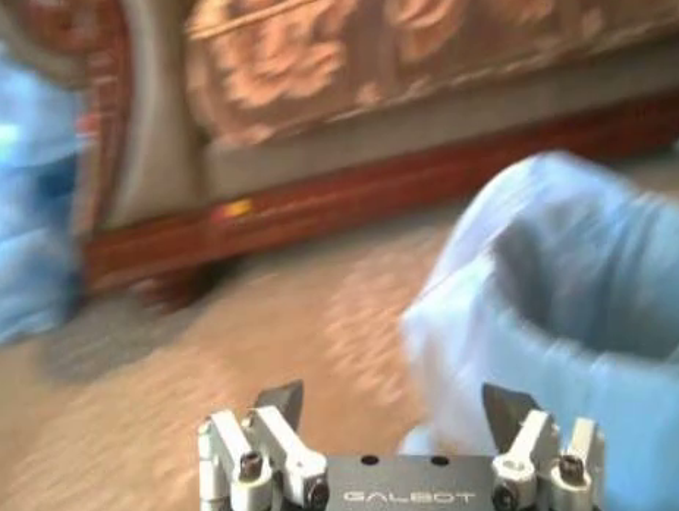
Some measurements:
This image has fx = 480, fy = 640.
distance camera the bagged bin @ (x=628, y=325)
441 millimeters
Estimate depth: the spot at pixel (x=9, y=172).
1072 millimeters
